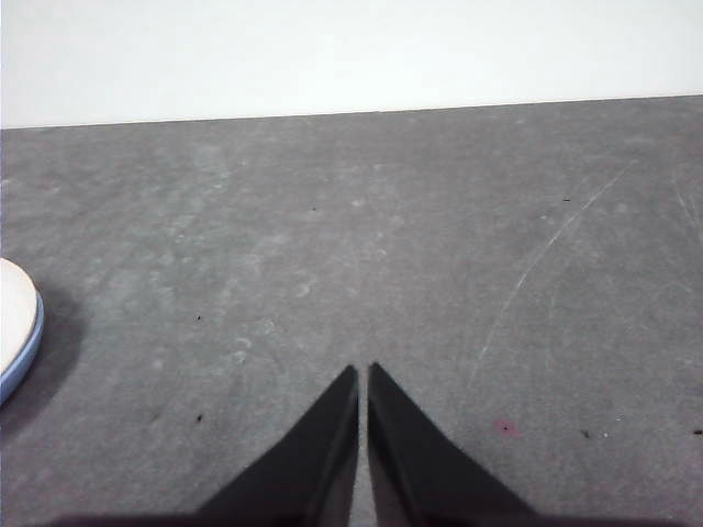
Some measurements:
Please tell me the depth of the spot at <223, 133> as seen from the camera.
(A) 66.2 centimetres (B) 35.4 centimetres
(A) 66.2 centimetres
Is the spot at <436, 70> set back farther from the camera than the spot at <71, 288>?
(A) Yes (B) No
(A) Yes
quick check: the spot at <669, 257> or the spot at <458, 19> closer to cam?
(A) the spot at <669, 257> (B) the spot at <458, 19>
(A) the spot at <669, 257>
Estimate the distance from the camera to the spot at <333, 33>.
(A) 34.0 centimetres (B) 233.7 centimetres (C) 64.7 centimetres (D) 122.9 centimetres
(C) 64.7 centimetres
